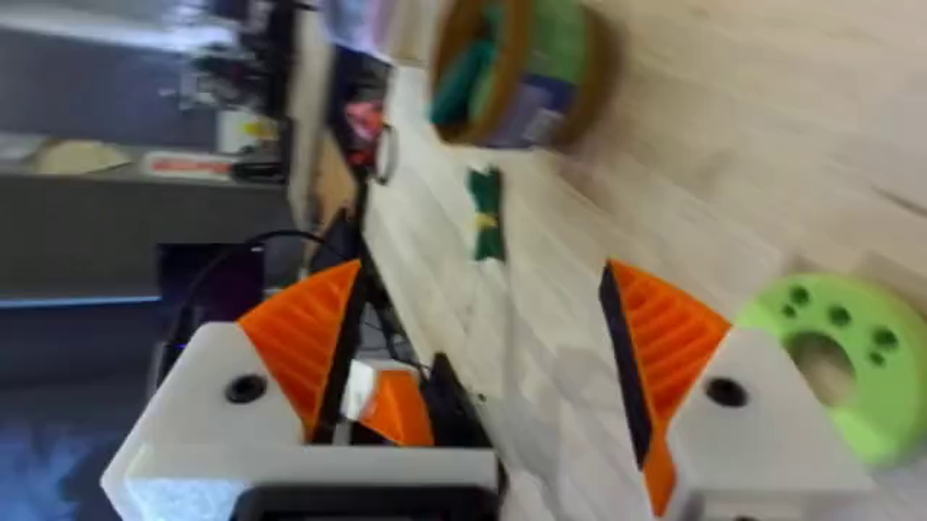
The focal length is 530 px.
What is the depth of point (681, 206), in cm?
33.8
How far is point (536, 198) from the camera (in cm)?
48.9
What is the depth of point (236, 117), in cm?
357.5
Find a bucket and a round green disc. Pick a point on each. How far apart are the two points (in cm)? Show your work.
Bucket: at (532, 93), depth ≈ 37.7 cm
Round green disc: at (826, 306), depth ≈ 23.8 cm
Difference across the image ≈ 18.0 cm
Depth difference = 37.7 − 23.8 = 13.9 cm
Straight-line distance = √(difference across the image² + depth difference²) = √(18.0² + 13.9²) = 22.7 cm
